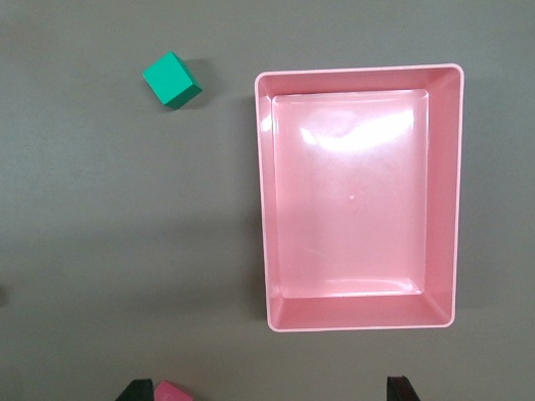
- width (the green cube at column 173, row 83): 5 centimetres
